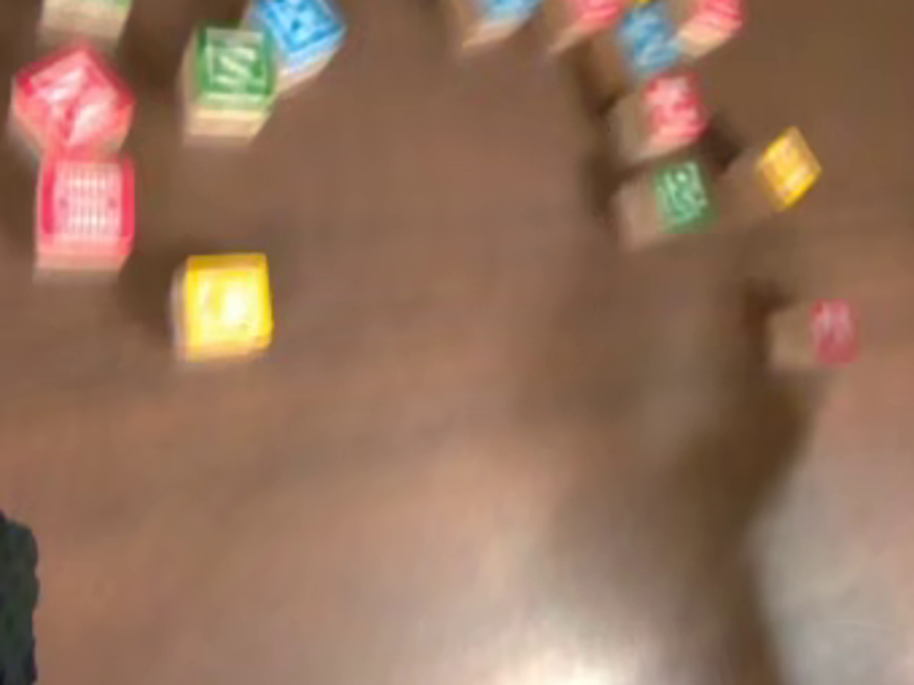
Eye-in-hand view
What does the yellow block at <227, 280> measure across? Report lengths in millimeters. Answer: It measures about 32 mm.
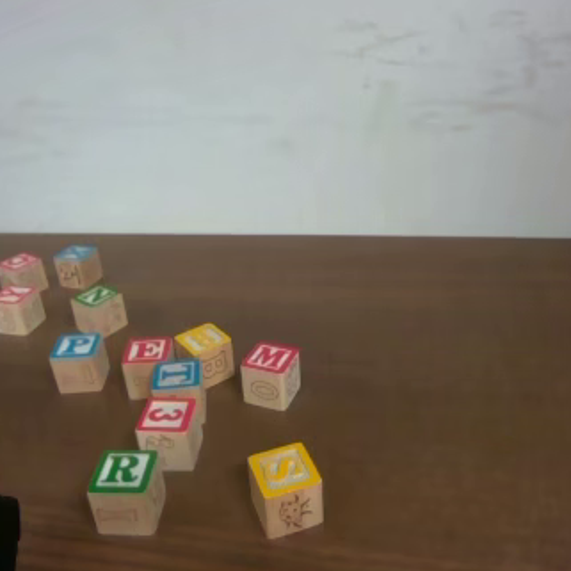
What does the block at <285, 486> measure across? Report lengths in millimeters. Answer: It measures about 34 mm.
